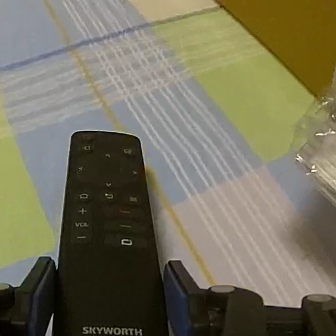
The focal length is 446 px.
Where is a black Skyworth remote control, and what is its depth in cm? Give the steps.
Pixel: (107, 239)
Edges: (58, 258), (159, 260)
Span in the image = sqrt((159 - 58)^2 + (260 - 258)^2) = 101 px
Physical span: about 3.6 cm
Distance from the camera = focal length * physical span / span in the image = 446 * 3.6 / 101 = 15.9 cm
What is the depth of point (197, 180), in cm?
28.0
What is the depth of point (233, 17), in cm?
39.1
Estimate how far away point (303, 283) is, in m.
0.23
